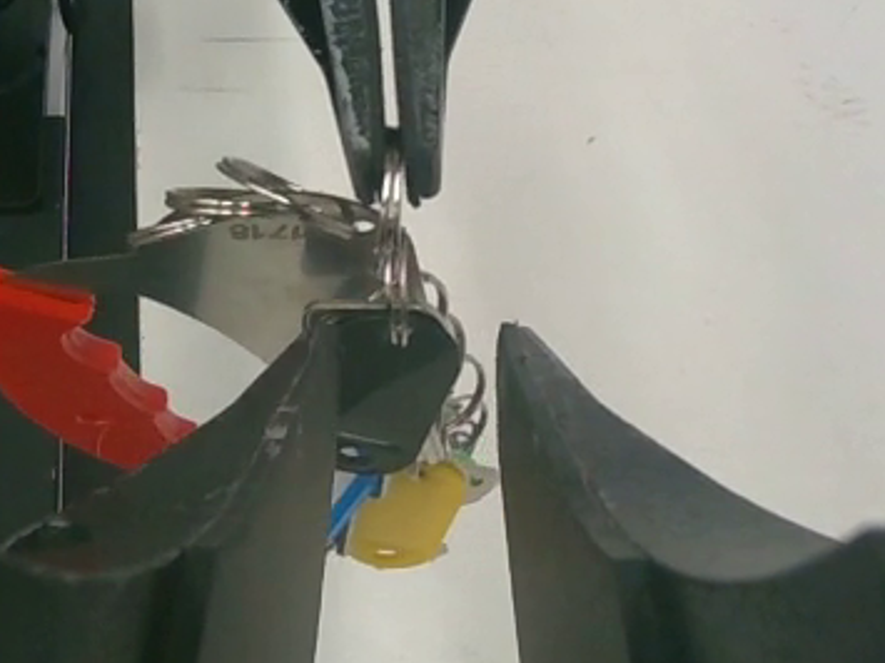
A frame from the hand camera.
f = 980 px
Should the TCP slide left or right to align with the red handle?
Left
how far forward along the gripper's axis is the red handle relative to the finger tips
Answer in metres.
0.008m
